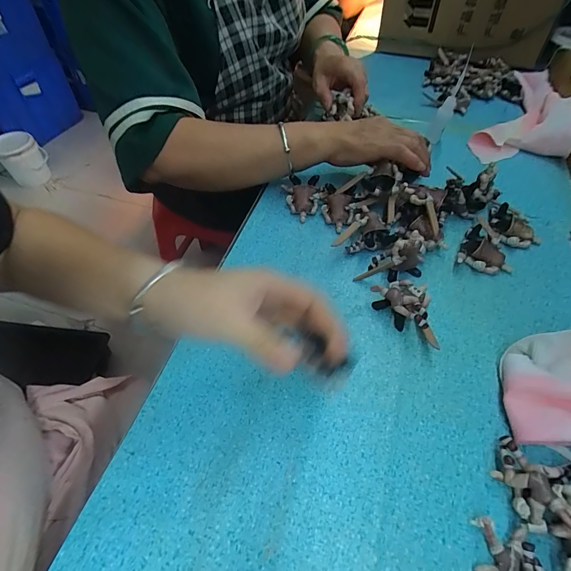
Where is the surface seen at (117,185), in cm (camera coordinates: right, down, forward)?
(-77.9, -46.5, 160.9)

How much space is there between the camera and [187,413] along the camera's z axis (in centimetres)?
29.9

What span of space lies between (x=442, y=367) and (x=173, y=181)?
390 millimetres

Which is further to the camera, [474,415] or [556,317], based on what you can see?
[556,317]

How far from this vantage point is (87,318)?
44.67 inches

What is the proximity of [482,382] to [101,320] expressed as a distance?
1.118 meters

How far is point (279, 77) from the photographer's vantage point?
0.560m

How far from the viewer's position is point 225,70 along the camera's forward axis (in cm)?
49.1

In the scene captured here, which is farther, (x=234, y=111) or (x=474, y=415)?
(x=234, y=111)

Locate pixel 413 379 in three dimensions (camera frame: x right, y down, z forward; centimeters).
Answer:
(11.7, 8.6, 31.6)

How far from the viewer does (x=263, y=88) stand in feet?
1.795

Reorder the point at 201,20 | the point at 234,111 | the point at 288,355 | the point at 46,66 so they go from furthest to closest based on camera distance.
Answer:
the point at 46,66, the point at 234,111, the point at 201,20, the point at 288,355

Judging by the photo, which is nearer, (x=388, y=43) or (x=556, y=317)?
(x=556, y=317)

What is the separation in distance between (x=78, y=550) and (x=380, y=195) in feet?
1.408

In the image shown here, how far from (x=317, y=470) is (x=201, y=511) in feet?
0.299

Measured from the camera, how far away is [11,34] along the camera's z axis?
133.5 centimetres

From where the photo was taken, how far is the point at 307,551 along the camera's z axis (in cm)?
24.2

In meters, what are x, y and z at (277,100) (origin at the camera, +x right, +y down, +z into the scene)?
(-0.014, -0.319, 0.595)

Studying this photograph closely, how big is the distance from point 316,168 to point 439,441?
346mm

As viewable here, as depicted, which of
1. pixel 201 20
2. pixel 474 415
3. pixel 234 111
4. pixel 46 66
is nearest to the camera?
pixel 474 415

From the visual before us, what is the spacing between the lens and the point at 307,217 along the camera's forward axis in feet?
1.434

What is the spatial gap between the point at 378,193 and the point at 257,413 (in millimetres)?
283

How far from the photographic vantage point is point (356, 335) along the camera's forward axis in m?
0.341
